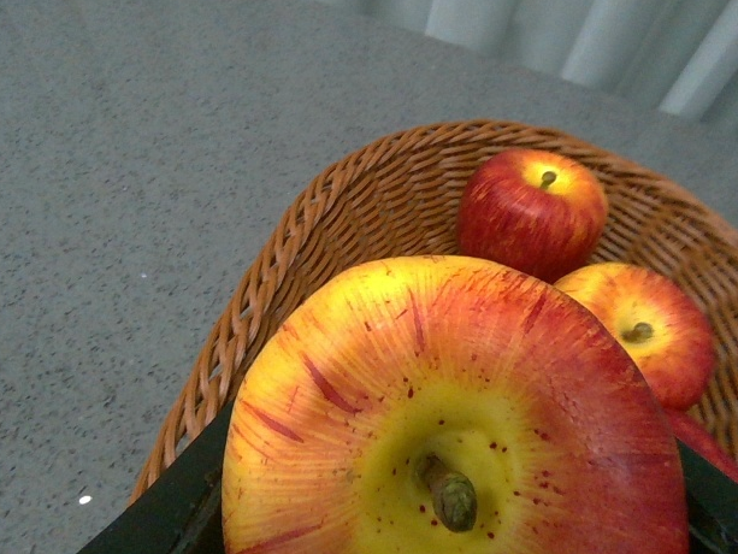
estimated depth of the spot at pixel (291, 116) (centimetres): 37
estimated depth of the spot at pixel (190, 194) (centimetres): 30
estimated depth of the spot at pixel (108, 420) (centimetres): 21
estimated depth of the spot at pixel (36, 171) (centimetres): 30
